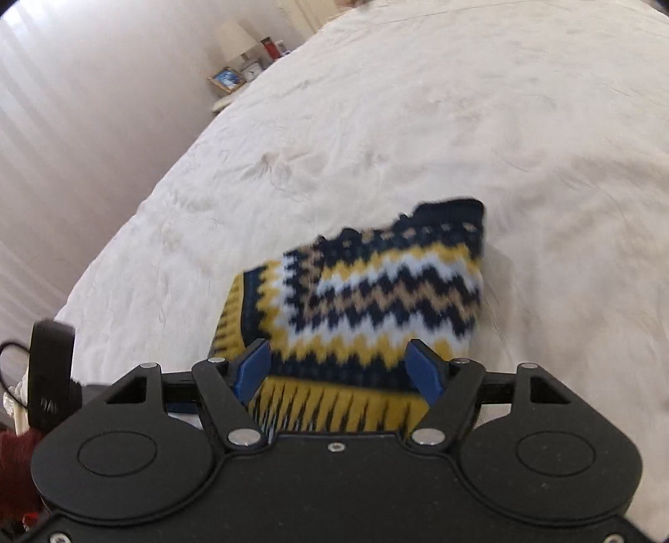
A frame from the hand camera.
What distance is there between the spot at pixel x=184, y=195 and the spot at pixel x=384, y=406? Answer in cm.
=> 58.5 centimetres
What distance is there between the spot at pixel x=522, y=87 and the spot at pixel x=169, y=213? Answer in cm.
=> 67.1 centimetres
What distance is there between the spot at pixel x=271, y=240 and the spot at pixel x=85, y=373? Answer in cm.
=> 43.1 centimetres
Depth check: which is nearer the camera, the spot at pixel x=85, y=373 or the spot at pixel x=384, y=406?
=> the spot at pixel x=384, y=406
Compute the depth of the spot at pixel x=522, y=87 in camera coordinates. Answer in cm.
=> 33.5 centimetres
How much distance separates the camera from the spot at pixel x=169, y=213? Answer in cm.
=> 56.8 centimetres
